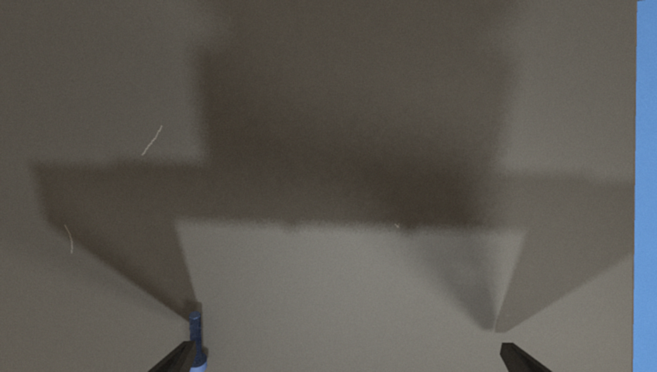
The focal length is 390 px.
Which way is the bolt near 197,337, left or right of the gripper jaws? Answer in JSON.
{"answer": "left"}
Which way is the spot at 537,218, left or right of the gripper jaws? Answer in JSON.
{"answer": "right"}
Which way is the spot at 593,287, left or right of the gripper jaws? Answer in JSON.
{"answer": "right"}
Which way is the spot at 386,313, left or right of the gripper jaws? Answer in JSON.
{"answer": "right"}
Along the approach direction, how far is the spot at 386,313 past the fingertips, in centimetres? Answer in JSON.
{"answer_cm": 0.8}
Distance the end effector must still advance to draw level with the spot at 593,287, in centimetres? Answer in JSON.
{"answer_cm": 0.5}
